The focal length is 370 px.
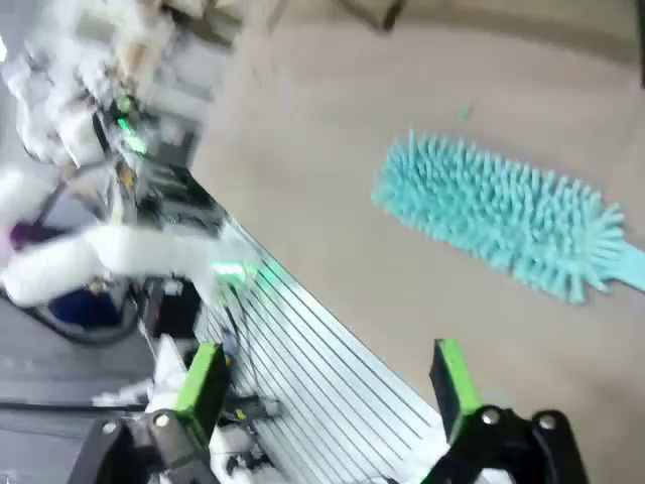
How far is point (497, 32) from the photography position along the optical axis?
14.50 inches

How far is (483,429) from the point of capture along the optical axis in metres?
0.084

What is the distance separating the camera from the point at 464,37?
40.4 cm

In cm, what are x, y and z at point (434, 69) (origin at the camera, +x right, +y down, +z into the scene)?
(15.2, -24.5, 43.7)

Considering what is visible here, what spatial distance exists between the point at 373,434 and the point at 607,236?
1.693 ft

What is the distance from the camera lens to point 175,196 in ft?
7.524

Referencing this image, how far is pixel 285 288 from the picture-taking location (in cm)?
84.4

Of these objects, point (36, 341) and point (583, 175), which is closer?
point (583, 175)

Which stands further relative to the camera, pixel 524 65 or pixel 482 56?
pixel 482 56

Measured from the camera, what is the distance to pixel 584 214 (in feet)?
0.947

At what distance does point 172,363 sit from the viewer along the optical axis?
103.8 centimetres

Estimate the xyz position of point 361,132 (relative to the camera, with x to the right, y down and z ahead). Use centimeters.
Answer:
(5.8, -17.6, 52.4)

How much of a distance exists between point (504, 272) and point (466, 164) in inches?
5.20

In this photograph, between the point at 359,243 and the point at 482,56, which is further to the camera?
the point at 359,243

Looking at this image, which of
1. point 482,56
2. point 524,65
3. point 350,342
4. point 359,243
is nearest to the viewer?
point 524,65

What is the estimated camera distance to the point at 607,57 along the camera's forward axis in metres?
0.266

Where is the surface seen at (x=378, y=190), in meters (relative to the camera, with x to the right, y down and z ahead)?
(0.076, -0.082, 0.488)

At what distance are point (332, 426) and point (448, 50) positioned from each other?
2.283ft

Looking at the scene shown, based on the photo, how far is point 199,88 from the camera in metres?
2.468

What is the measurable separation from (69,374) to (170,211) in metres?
2.451

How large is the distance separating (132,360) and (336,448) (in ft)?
12.034

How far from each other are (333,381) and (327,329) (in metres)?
0.108

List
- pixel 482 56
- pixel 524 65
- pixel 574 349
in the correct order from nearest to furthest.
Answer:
pixel 574 349 → pixel 524 65 → pixel 482 56
